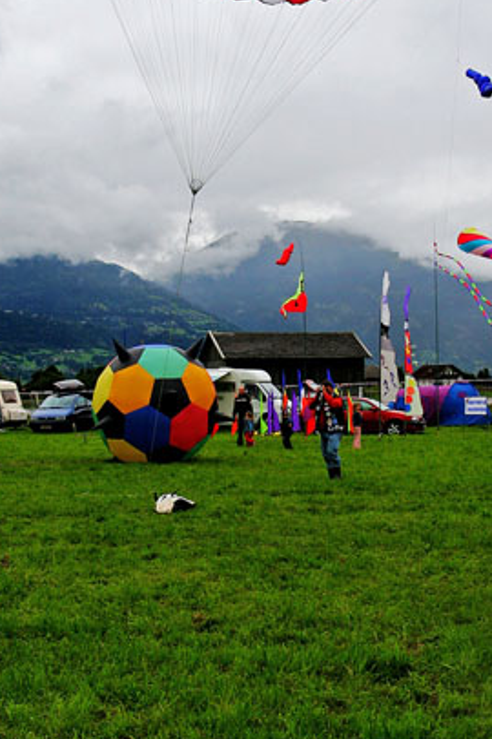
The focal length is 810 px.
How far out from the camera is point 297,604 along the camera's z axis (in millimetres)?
5821

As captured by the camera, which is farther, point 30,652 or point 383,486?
point 383,486

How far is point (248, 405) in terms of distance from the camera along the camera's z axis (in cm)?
2239

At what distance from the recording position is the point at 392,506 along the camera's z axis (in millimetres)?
10684

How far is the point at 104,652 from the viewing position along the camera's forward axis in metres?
4.79

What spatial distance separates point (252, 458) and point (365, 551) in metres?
10.3

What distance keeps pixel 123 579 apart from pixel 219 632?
1654 millimetres

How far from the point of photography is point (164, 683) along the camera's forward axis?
4280 millimetres

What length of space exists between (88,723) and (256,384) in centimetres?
3158

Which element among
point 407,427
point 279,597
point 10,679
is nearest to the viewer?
point 10,679

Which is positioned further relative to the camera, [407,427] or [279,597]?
[407,427]

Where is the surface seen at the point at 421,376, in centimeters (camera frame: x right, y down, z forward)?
(1143, 61, 5330)

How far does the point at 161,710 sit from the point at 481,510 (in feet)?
23.6

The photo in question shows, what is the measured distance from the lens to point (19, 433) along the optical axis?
107 ft

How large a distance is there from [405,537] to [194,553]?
2.32 meters

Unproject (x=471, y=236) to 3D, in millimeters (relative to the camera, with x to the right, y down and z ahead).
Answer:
(7889, -4607, 29006)

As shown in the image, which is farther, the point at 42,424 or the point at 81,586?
the point at 42,424

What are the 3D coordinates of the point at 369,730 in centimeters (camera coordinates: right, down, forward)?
(57, 168, 370)

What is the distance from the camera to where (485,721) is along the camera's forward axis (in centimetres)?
384

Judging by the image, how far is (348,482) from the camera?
13293 mm

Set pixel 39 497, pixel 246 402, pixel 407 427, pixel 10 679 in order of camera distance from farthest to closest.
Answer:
pixel 407 427 > pixel 246 402 > pixel 39 497 > pixel 10 679

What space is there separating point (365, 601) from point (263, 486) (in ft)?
22.5

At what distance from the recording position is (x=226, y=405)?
111ft
